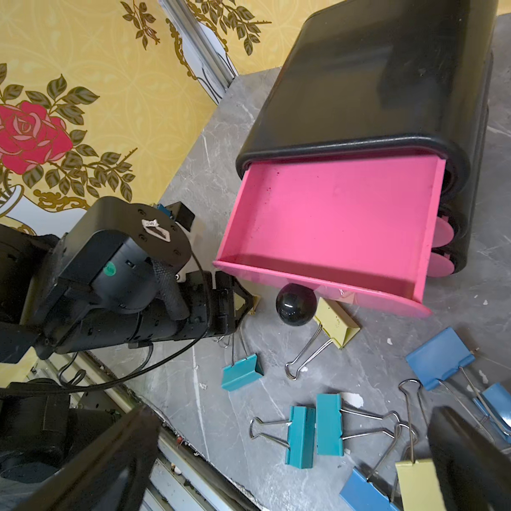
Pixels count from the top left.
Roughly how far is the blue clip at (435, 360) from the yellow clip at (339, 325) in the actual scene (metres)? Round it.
0.10 m
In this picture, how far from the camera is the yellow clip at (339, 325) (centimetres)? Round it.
32 cm
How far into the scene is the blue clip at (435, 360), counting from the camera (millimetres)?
265 mm
